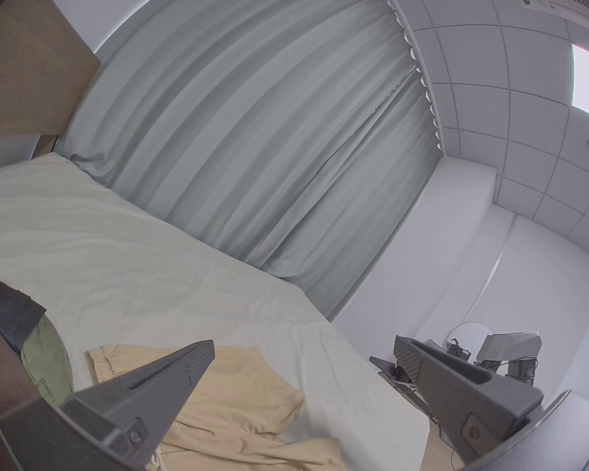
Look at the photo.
Pixel [341, 367] lies at roughly 779 millimeters from the camera.
Depth-wise, of pixel [374, 417] and pixel [303, 183], the nearer is pixel [374, 417].
Of the two, pixel [303, 407] and pixel [295, 376], the farther is pixel [295, 376].
Relative to the camera, pixel [392, 87] sits at a depth of 1362 millimeters.
The depth of pixel [136, 175] is 821 millimeters.
